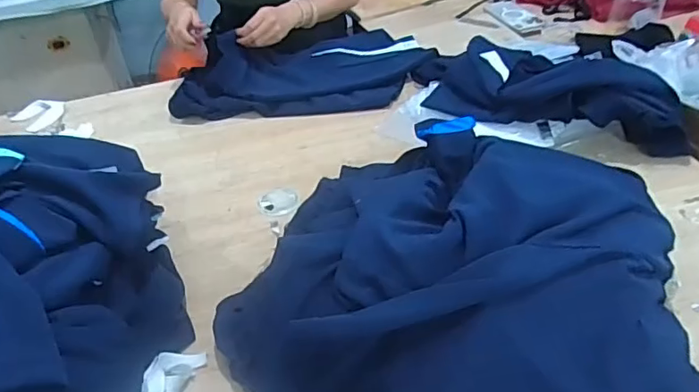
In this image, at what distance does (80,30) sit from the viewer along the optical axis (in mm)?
1898

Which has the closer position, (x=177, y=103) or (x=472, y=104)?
(x=472, y=104)

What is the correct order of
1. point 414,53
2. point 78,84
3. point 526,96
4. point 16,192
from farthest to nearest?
1. point 78,84
2. point 414,53
3. point 526,96
4. point 16,192

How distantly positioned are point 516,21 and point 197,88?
2.402ft

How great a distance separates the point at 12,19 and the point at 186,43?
1.17 meters

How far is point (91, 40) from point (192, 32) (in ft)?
3.85

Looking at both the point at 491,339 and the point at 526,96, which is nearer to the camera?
the point at 491,339

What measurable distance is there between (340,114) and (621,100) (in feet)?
1.47

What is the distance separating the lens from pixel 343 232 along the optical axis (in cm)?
53.7

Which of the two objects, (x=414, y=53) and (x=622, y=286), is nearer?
(x=622, y=286)

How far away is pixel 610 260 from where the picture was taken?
21.05 inches

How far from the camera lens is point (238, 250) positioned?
0.76 metres

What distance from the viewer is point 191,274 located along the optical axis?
726mm

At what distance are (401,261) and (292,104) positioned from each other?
575mm

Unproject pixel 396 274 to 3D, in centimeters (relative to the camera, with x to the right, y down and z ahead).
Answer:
(4.1, 7.2, 50.8)

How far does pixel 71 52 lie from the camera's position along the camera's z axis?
1.94 metres

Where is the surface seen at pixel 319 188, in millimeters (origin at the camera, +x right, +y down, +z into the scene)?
(-38, -9, 658)

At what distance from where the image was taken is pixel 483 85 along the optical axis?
2.890 ft

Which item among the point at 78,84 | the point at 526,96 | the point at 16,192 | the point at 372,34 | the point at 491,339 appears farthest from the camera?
the point at 78,84

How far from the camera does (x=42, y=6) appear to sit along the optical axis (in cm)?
176.9

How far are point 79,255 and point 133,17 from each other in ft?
6.56

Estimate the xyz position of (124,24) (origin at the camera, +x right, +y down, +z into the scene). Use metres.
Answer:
(-0.980, -0.748, 2.250)

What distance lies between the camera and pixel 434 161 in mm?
658
